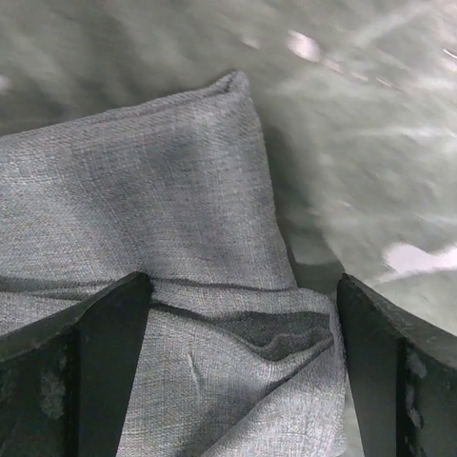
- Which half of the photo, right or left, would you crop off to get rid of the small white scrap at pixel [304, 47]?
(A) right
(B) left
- (A)
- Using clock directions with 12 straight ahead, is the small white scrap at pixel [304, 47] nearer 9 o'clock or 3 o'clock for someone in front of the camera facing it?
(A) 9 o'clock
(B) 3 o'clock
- (A)
